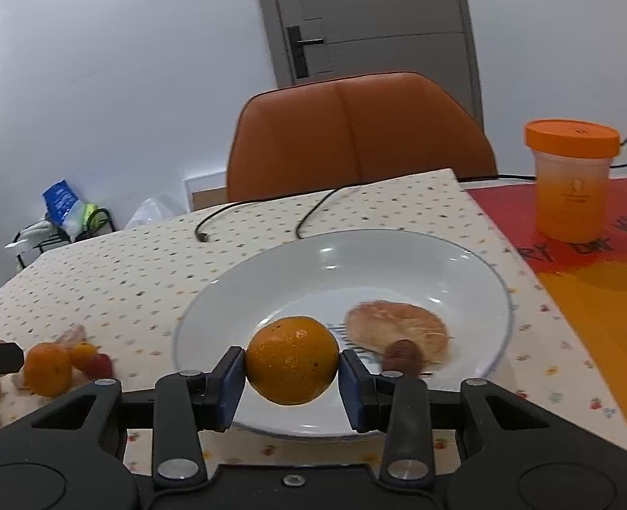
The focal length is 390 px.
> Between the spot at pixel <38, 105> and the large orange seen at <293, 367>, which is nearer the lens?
the large orange seen at <293, 367>
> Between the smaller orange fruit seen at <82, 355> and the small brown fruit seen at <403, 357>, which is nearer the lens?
the small brown fruit
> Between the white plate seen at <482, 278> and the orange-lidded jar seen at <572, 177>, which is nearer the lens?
the white plate
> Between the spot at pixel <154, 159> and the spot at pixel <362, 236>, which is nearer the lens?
the spot at pixel <362, 236>
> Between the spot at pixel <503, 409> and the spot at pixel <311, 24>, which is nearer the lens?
the spot at pixel <503, 409>
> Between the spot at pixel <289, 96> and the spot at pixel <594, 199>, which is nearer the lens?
the spot at pixel <594, 199>
